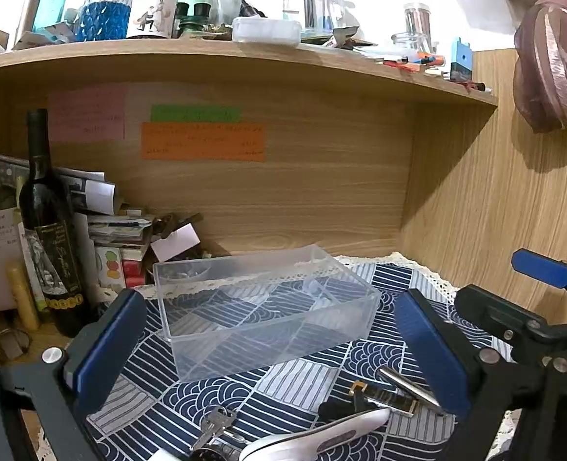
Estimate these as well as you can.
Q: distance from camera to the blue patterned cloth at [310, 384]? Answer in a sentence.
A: That's 30.4 centimetres.
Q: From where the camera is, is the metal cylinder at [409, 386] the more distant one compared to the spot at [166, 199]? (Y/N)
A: N
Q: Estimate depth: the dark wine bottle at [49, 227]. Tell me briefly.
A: Looks like 25.9 centimetres.
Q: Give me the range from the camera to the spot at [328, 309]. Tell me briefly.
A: Roughly 32.5 centimetres from the viewpoint.
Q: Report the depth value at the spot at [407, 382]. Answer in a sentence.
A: The camera is 29.0 centimetres from the spot at [407, 382].
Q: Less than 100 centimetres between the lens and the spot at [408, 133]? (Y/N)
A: Y
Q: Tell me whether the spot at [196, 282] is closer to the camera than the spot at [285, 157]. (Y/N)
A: Y
